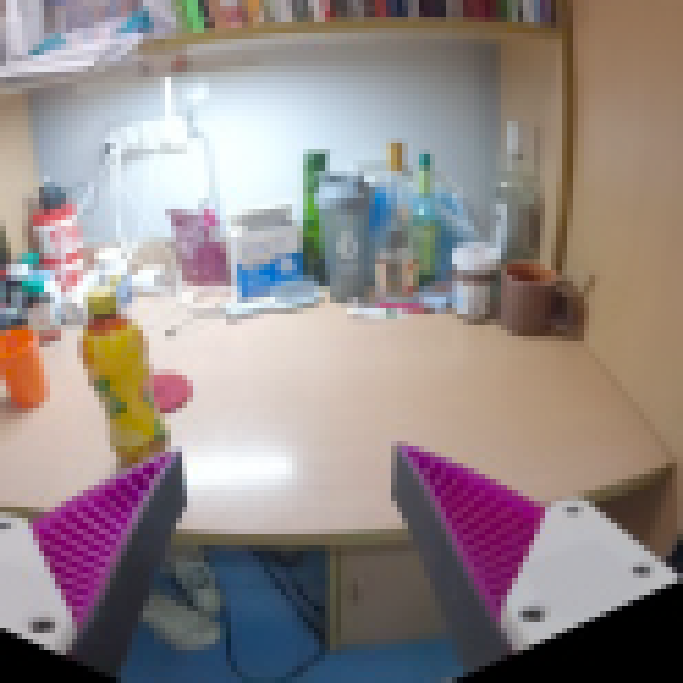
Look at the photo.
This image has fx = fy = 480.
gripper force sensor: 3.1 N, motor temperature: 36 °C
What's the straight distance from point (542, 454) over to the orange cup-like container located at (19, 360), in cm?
~65.7 centimeters
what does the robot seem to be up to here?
maybe reaching for something on the desk
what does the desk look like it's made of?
it looks like it's made of light wood or a wood laminate.
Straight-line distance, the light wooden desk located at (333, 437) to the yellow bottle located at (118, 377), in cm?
~24.9 centimeters
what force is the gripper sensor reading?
3.1 N
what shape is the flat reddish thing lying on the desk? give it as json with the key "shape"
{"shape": "round"}
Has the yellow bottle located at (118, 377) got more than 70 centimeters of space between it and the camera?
no
